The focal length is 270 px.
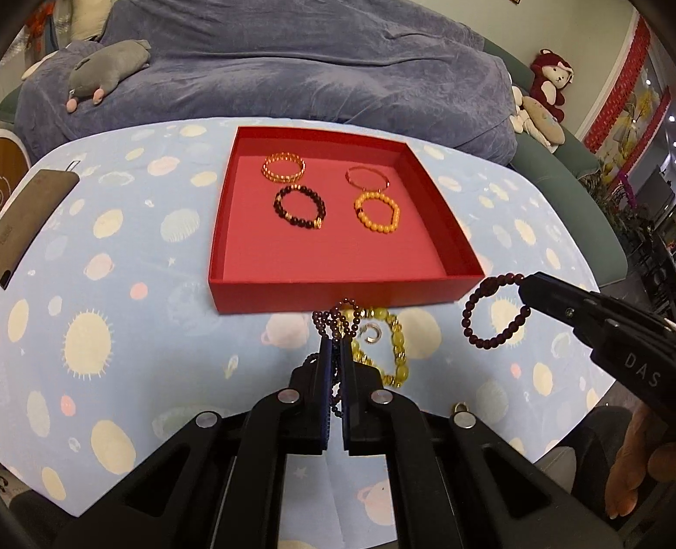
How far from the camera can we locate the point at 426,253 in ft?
0.981

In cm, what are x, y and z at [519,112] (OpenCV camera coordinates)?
(123.7, -110.3, 125.2)

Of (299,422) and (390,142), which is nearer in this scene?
(299,422)

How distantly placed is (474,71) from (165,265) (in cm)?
152.2

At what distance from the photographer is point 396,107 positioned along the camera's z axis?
0.807 m

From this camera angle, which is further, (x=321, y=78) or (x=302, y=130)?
(x=321, y=78)

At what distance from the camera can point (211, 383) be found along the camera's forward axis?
6.88 inches

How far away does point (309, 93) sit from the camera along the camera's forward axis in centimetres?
71.5

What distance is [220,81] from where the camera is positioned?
63.1cm

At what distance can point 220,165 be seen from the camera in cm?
31.1

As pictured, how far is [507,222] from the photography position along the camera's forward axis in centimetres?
40.1

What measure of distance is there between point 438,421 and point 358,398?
0.091 feet

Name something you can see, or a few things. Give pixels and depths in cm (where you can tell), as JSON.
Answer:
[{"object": "dark red bead bracelet", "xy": [496, 312]}, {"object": "purple bead strand", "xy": [337, 317]}, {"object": "patterned tablecloth", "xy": [118, 275], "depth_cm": 19.6}]

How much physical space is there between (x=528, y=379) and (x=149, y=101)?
3.692ft

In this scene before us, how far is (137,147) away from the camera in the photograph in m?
0.304

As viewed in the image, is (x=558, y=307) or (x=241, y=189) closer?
(x=558, y=307)

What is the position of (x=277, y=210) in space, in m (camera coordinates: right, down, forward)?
(-0.066, -0.070, 0.279)

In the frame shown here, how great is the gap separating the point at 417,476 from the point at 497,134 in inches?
52.99
